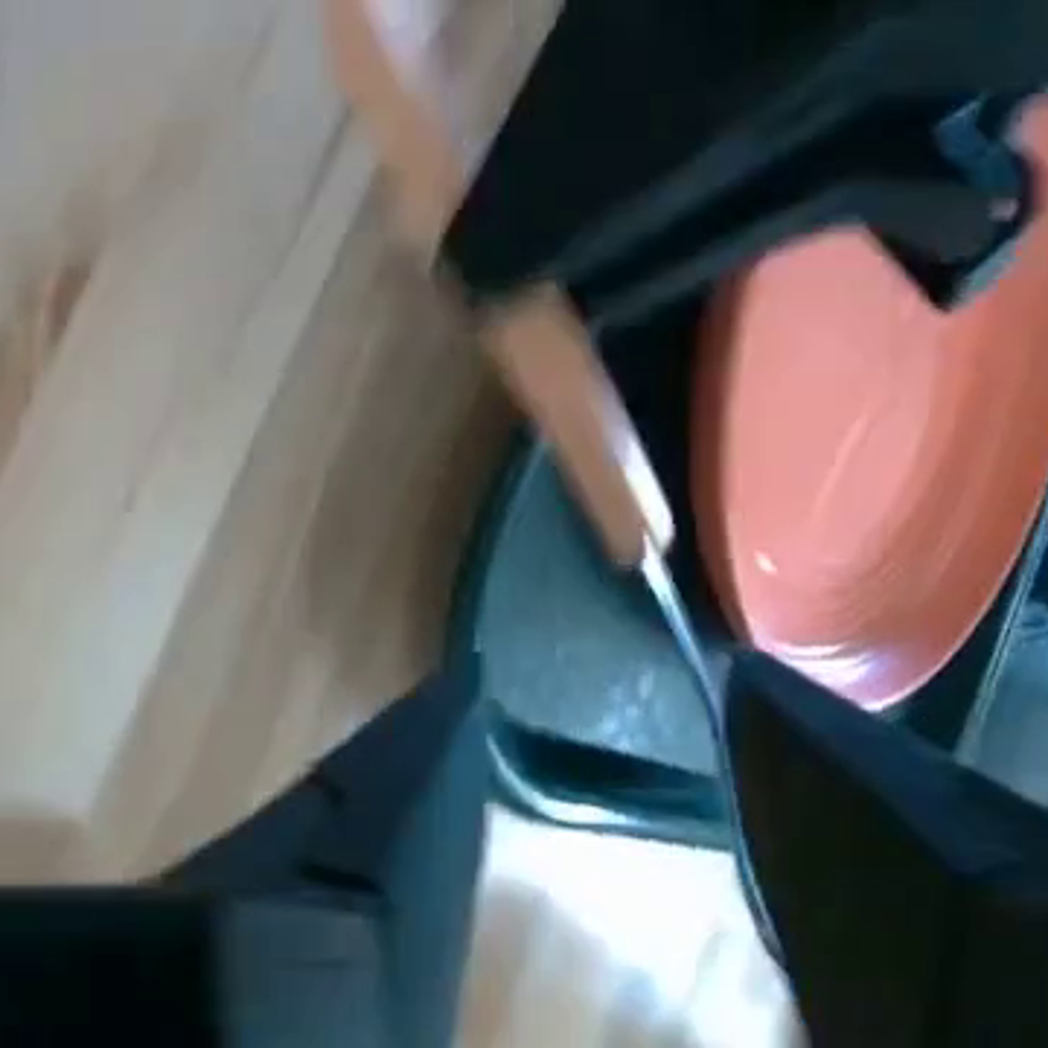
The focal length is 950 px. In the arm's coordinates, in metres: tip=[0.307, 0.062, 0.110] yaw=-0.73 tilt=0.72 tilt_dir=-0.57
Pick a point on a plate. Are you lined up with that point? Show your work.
Plate: pixel (880, 409)
Going straight down, the gripper lands at: (192, 502)
Error right in the image ≈ 0.274 m
Error up in the image ≈ -0.003 m
Image right, in the arm's axes = (cos(yaw), sin(yaw)) = (cos(-0.73), sin(-0.73)) = (0.745, -0.667)
Image up, in the arm's axes = (-sin(yaw), cos(yaw)) = (0.667, 0.745)
Move = error right × image right + error up × image up = 0.274 × (0.745, -0.667) + (-0.003) × (0.667, 0.745) = (0.202, -0.185) m
New position = tip + move = (0.307, 0.062) + (0.202, -0.185) = (0.509, -0.123) m
Length of the move = √(0.202² + (-0.185)²) = 0.274 m
Lined up (within 0.02 m)? 0.274 ≥ 0.02, so no
